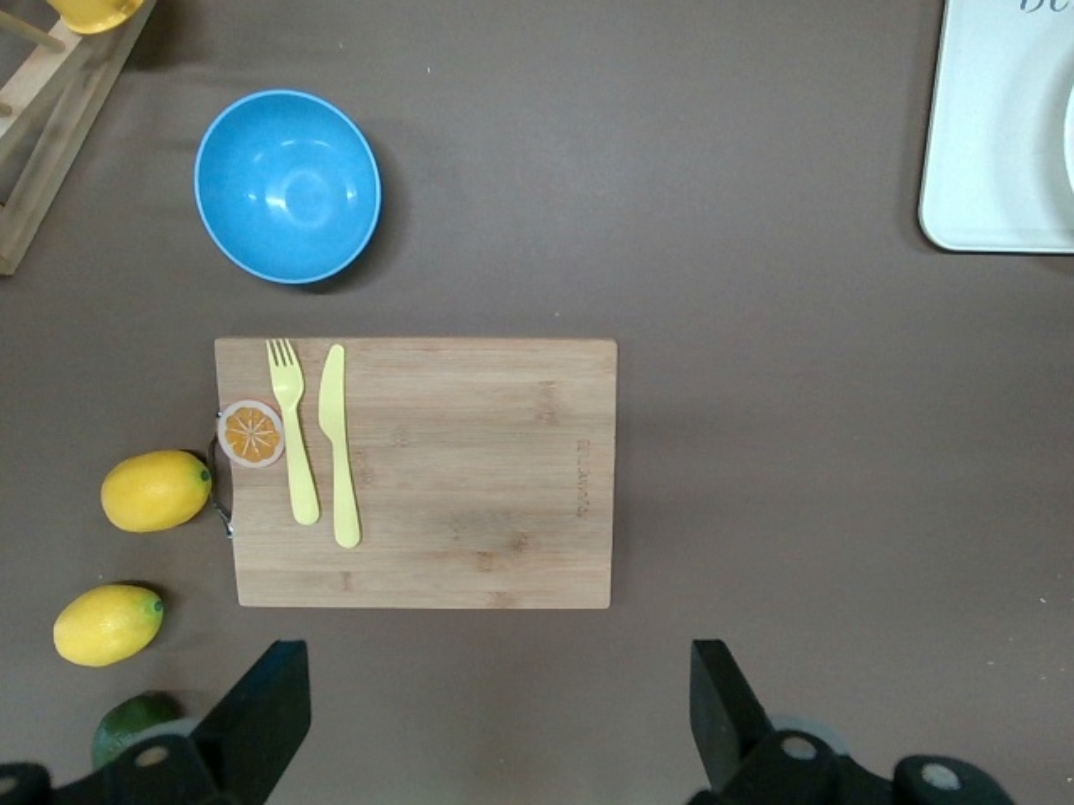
Which of the blue bowl near (286, 168) or the orange near (247, 426) would leave more free room in a box after being packed?
Answer: The orange.
Standing equally far from each, which of the orange near (247, 426) or the blue bowl near (286, 168) would call for the longer focal length to fill the shot?
Answer: The orange.
